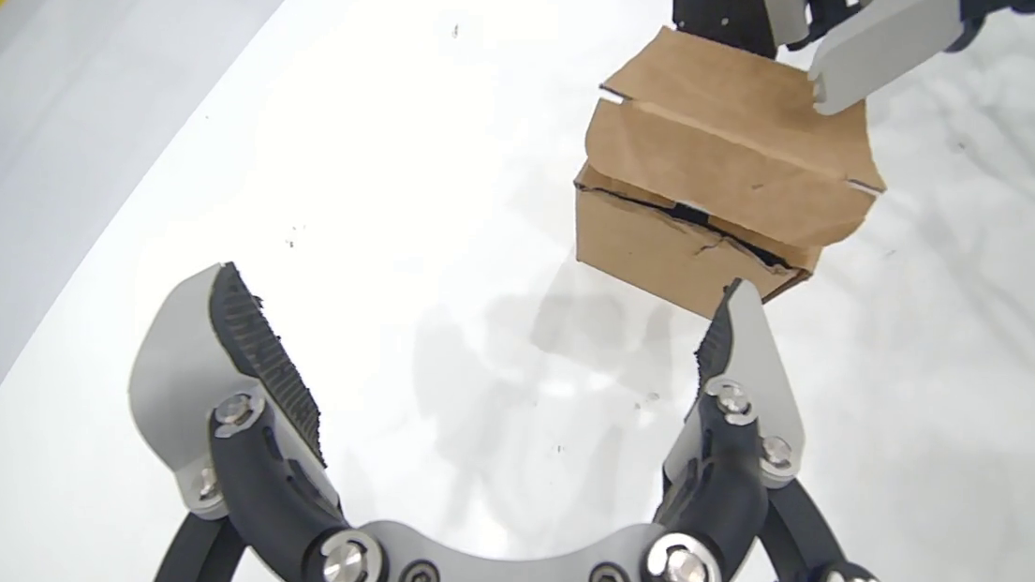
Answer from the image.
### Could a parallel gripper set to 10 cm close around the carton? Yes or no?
Yes.

